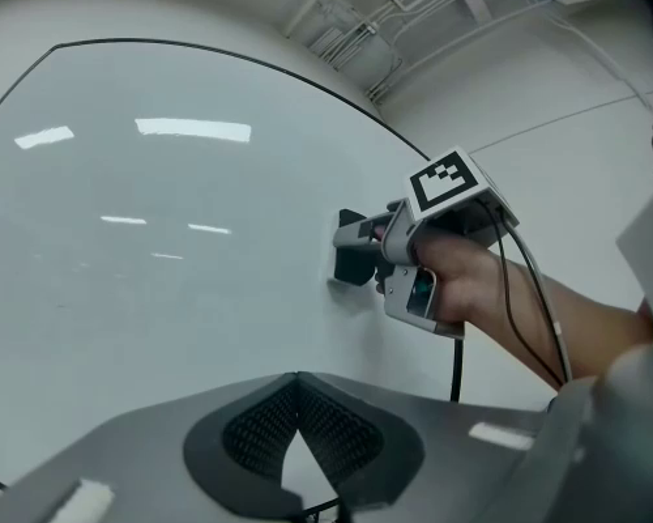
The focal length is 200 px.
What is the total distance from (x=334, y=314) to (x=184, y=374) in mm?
207

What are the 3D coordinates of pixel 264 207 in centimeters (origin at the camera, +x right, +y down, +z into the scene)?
(-8.3, -7.5, 25.6)

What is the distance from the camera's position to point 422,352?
1.276 ft

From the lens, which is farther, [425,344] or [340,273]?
[425,344]

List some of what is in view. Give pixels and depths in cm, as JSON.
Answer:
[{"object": "whiteboard", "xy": [119, 249], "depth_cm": 14.4}, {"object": "eraser", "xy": [350, 255], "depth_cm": 28.0}]

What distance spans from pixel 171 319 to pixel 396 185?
51.4 cm

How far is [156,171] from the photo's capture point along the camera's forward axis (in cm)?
18.2

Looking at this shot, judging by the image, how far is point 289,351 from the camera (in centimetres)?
22.8

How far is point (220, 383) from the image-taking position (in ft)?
0.564

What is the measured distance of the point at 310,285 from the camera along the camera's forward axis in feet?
0.876

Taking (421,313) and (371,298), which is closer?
(421,313)

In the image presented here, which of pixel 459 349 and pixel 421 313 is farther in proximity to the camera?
pixel 459 349

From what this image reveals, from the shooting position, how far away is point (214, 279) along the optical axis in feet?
0.653

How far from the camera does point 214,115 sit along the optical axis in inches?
9.58

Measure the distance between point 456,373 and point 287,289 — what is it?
0.553m

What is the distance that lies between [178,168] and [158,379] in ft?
0.829

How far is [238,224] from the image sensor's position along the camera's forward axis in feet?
0.753

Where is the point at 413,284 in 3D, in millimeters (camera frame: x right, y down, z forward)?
(77, 19, 170)
